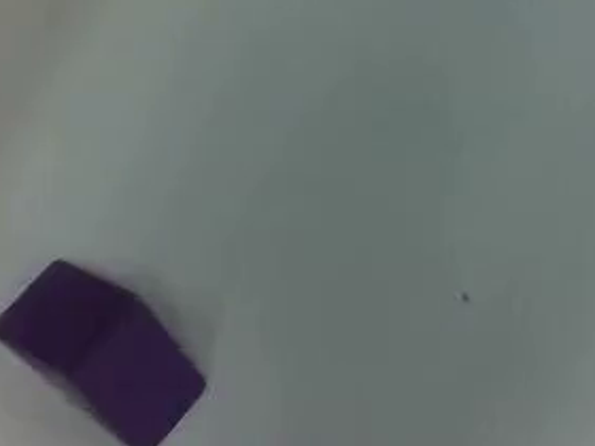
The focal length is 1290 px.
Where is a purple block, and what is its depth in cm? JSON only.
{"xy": [77, 326], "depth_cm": 35.8}
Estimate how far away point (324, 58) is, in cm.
43.3
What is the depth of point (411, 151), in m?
0.43
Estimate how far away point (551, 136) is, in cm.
44.4
